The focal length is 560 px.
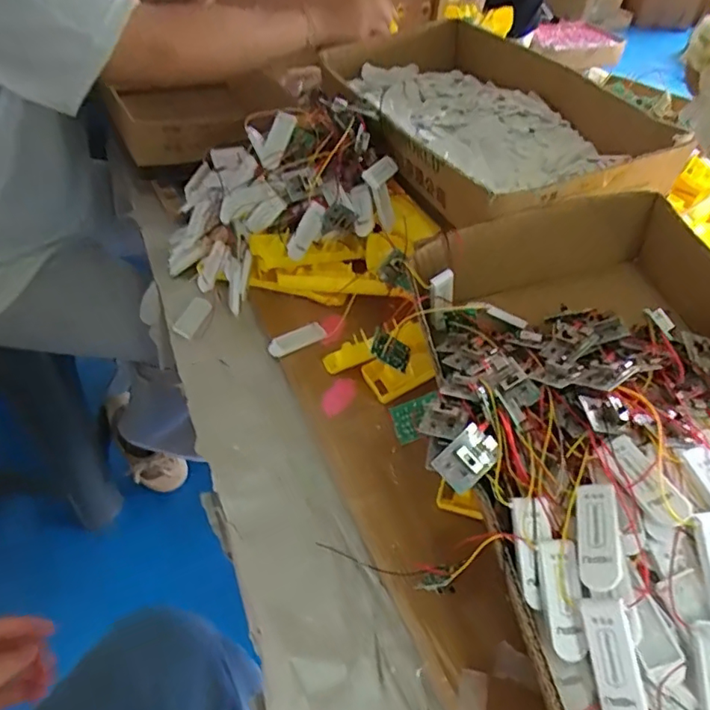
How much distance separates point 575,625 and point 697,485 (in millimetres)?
101

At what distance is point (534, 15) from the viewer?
65.33 inches

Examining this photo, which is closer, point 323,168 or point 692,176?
point 323,168

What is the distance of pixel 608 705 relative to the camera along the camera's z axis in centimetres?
26.4

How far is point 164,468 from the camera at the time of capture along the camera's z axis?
1.169 meters

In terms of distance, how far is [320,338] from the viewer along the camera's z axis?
1.817ft

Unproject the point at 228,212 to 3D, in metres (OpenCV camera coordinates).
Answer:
(-0.125, -0.141, 0.549)

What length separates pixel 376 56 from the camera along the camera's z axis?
0.782 m

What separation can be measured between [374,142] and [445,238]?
0.697 ft

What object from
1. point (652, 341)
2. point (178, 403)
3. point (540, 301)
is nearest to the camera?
point (652, 341)

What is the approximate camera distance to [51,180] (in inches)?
33.97

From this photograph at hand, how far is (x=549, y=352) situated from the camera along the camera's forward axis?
15.62 inches

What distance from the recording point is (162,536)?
1261 mm

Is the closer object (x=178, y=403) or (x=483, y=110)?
(x=483, y=110)

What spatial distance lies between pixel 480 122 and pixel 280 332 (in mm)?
334

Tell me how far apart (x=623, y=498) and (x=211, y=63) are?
2.373 ft

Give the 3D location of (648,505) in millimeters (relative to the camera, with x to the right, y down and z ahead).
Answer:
(155, 80, 294)

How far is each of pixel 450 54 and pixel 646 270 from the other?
50.1 cm

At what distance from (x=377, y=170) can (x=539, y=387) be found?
1.034ft

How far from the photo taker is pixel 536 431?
34.4 centimetres

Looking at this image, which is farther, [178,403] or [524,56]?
[178,403]

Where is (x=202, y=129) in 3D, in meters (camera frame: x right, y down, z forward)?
(-0.184, -0.272, 0.670)

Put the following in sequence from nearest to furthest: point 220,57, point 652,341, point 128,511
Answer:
1. point 652,341
2. point 220,57
3. point 128,511
